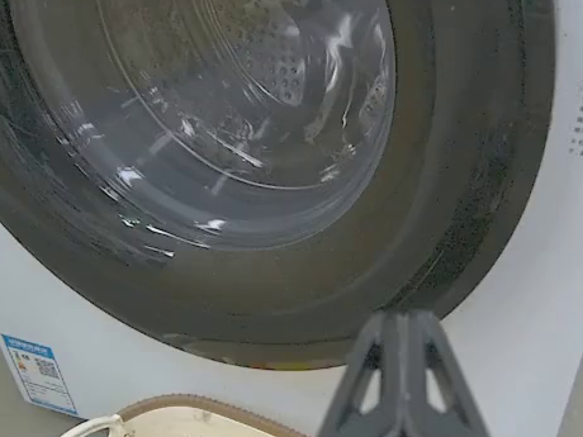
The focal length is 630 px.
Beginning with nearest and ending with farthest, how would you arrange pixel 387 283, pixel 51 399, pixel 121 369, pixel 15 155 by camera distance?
pixel 387 283 → pixel 15 155 → pixel 121 369 → pixel 51 399

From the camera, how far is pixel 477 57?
337 millimetres

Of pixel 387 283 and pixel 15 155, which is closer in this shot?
pixel 387 283

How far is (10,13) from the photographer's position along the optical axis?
1.713 feet

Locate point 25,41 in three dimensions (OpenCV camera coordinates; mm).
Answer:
(-201, -134, 532)

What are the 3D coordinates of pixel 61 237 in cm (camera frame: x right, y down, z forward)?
(-19.3, 1.8, 56.7)

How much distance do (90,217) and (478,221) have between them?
1.090ft

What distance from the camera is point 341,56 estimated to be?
0.454 m

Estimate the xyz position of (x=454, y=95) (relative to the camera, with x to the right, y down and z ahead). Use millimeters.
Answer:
(93, -70, 354)

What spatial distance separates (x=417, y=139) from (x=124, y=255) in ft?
0.921

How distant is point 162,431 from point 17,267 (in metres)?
0.218

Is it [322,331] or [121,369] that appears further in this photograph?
[121,369]

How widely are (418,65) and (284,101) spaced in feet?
0.505

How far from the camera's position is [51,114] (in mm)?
553

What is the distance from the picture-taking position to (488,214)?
36.6 cm

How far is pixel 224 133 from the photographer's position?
1.760ft

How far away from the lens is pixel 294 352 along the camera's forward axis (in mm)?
494

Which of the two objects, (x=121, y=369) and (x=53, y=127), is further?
(x=121, y=369)

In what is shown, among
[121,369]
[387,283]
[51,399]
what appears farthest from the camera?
[51,399]

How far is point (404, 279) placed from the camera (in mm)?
421

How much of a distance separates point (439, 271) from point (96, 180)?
310mm

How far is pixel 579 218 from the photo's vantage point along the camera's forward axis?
387mm
